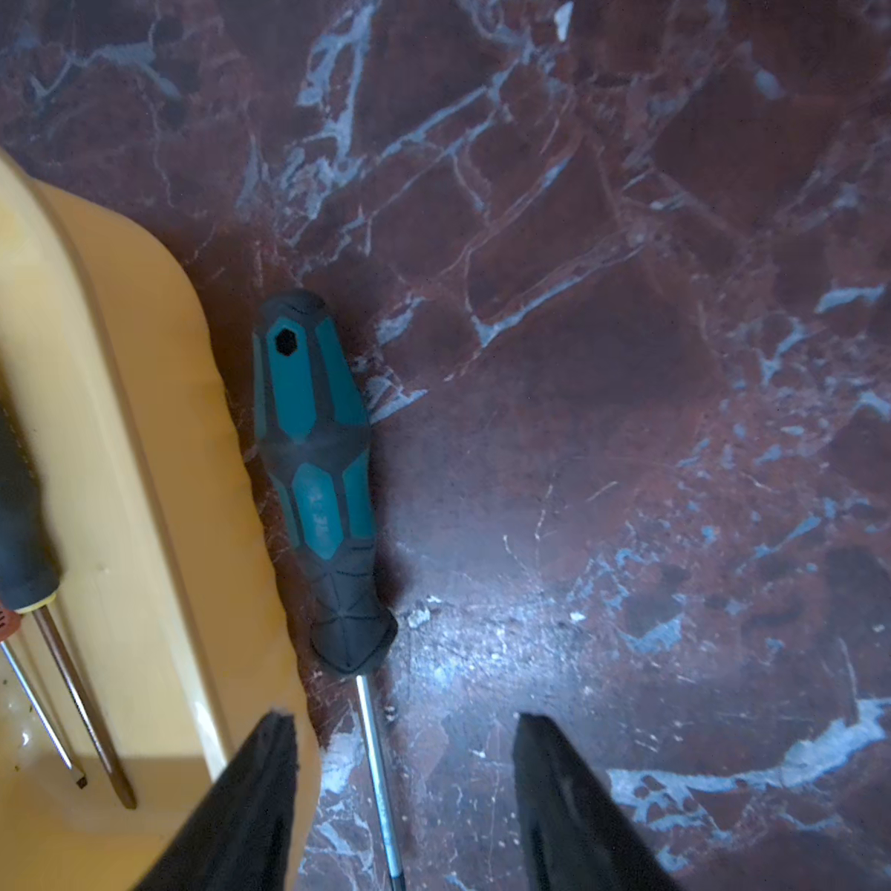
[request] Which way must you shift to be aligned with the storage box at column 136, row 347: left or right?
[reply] left
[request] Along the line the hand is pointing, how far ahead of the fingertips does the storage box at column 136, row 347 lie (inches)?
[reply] 2.1
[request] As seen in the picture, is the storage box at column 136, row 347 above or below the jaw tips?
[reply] above
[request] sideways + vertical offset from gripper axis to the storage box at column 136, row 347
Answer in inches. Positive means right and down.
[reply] (-2.5, -2.1)
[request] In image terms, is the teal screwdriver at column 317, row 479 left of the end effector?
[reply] yes
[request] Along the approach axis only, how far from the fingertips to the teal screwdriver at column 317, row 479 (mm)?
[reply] 58
